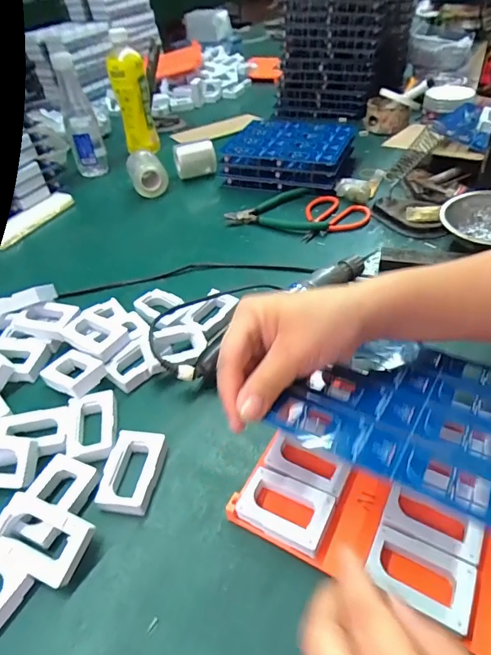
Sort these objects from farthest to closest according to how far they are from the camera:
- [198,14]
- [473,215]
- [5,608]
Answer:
[198,14]
[473,215]
[5,608]

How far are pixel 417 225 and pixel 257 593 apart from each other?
47.7 cm

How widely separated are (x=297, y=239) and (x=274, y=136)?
25.8cm

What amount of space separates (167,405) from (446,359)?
24.2 centimetres

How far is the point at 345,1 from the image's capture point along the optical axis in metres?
0.812

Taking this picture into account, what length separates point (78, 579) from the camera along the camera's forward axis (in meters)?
0.287

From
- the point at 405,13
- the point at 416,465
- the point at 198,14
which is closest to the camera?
the point at 416,465

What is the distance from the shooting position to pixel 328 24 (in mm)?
851

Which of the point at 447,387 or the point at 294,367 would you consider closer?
the point at 294,367

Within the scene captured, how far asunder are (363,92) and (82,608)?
97.0cm

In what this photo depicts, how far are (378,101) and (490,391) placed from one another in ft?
2.454

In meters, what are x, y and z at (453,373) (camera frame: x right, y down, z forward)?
(0.155, 0.034, 0.322)

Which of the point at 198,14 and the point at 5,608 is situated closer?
the point at 5,608

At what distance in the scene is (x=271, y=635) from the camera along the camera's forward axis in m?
0.255

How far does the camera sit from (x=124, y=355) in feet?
1.385

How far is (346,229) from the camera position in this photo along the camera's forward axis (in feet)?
1.954

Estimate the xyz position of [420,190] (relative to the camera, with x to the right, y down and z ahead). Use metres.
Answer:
(0.252, -0.197, 0.618)

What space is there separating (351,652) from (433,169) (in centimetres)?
67.4

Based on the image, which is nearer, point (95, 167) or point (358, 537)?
point (358, 537)

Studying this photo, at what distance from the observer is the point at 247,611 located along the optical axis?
265 millimetres

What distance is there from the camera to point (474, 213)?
568 mm

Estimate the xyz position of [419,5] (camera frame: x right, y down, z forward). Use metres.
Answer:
(0.655, -1.211, 1.622)

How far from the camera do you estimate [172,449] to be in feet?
1.184
